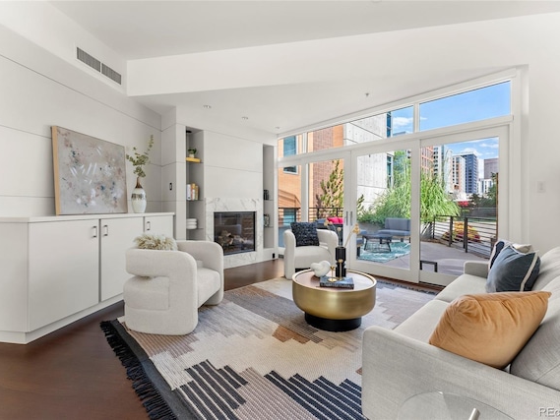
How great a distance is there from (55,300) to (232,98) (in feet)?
10.1

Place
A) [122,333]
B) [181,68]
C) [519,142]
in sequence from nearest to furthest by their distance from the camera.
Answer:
1. [122,333]
2. [519,142]
3. [181,68]

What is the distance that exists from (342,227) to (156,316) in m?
3.37

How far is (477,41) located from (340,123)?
2.22 m

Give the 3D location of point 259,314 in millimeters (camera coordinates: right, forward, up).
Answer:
(-206, 2824, -1056)

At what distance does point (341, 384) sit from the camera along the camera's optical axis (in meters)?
1.73

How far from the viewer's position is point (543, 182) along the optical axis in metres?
2.78

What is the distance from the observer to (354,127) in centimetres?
469

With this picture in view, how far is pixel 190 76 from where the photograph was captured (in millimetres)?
3739

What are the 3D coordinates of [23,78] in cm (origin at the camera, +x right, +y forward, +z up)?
(-239, 266, 123)

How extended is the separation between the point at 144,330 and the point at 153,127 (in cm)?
325

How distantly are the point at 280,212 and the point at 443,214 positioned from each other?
3.23 m

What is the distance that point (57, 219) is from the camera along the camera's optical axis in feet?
8.25

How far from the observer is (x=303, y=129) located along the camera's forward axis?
5.47m

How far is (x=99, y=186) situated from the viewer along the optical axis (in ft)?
11.3

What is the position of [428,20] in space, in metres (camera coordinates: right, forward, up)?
(1.59, 2.93, 2.04)

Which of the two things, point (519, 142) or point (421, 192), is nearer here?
point (519, 142)

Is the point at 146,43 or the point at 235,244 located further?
the point at 235,244

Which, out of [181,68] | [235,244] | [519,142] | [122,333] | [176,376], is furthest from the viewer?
[235,244]

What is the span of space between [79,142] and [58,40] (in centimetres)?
103

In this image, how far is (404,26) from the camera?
3.06 m

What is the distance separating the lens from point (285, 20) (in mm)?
2977

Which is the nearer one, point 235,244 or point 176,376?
point 176,376
